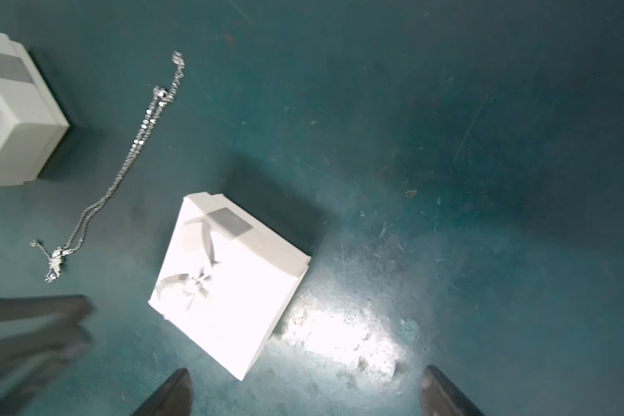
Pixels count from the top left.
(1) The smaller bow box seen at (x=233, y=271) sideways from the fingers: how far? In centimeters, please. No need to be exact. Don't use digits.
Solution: Left by four centimetres
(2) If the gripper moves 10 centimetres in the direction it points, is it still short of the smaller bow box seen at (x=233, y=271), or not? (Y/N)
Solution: N
